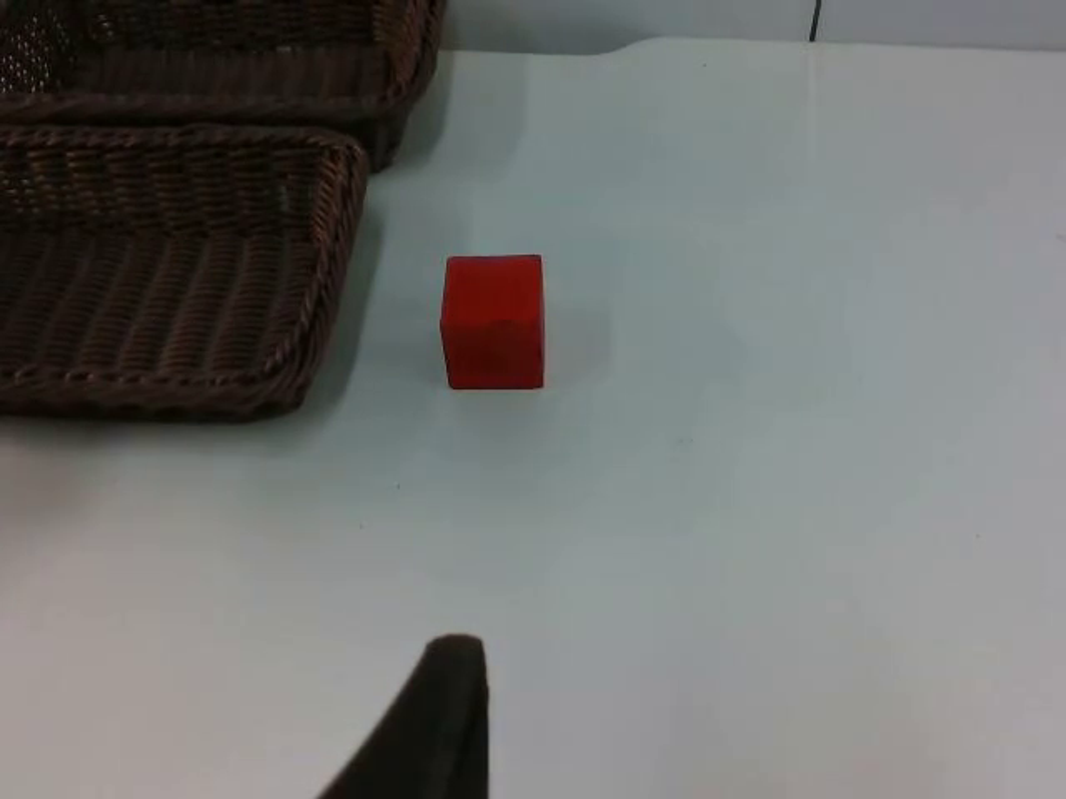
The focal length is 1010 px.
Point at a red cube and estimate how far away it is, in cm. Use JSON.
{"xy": [495, 322], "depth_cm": 48.2}
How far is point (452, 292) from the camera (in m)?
0.50
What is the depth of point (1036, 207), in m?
0.60
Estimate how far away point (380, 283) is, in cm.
57.5
